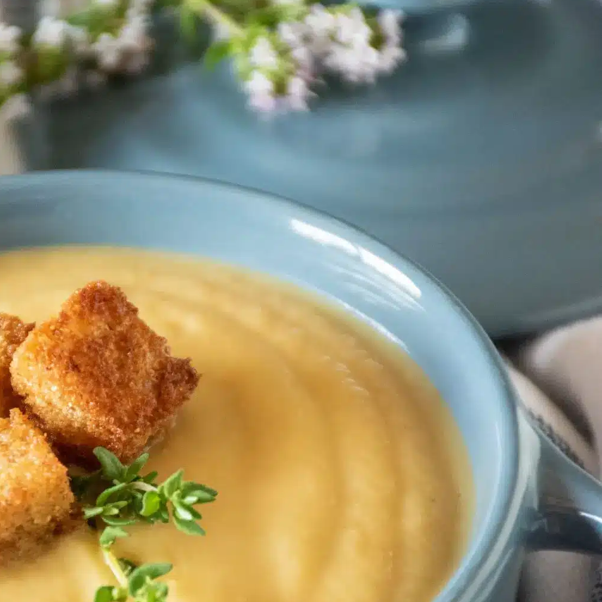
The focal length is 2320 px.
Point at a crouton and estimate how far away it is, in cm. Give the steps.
Position in the image: (101, 376)
Endpoints: (33, 329), (169, 425)
Apparent size = √((169 − 33)² + (425 − 329)²) = 166 px
True size ≈ 2.3 cm
Distance from the camera = focal length × true size / apparent size = 2320 × 2.3 / 166 = 32.1 cm
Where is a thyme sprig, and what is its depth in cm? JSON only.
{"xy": [128, 510], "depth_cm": 31.2}
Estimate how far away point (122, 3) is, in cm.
40.9
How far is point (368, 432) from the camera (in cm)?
33.1
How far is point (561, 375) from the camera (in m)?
0.37
